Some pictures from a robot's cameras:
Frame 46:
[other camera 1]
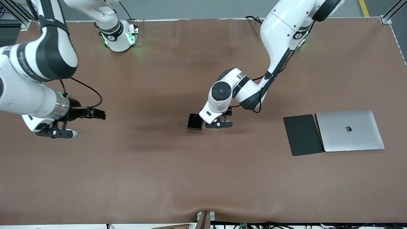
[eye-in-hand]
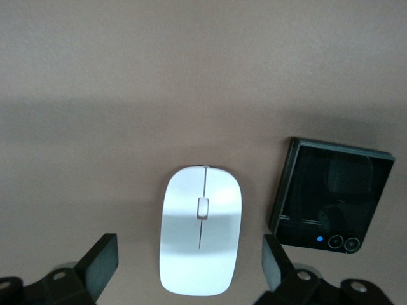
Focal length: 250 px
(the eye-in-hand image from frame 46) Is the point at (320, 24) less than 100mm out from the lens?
Nope.
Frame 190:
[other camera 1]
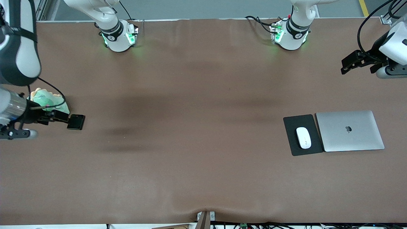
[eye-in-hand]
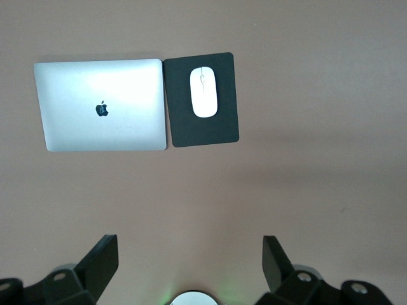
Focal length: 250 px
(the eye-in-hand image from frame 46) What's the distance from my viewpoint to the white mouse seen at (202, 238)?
Roughly 179mm.
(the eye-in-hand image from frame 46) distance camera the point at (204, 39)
Estimated at 164mm.
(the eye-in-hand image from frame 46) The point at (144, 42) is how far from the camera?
Roughly 163mm from the viewpoint.
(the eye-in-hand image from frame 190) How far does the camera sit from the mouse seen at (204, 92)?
Estimated at 569mm.
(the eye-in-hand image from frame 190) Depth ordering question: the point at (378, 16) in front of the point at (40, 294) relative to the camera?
Nope.
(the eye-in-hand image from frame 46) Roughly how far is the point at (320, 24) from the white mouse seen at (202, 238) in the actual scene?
Roughly 169mm.
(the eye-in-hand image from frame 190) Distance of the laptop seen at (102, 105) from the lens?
The laptop seen at (102, 105) sits about 582mm away.
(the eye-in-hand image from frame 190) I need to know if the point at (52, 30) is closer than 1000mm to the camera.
Yep.
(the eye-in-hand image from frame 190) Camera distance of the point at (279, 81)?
Estimated at 569mm.
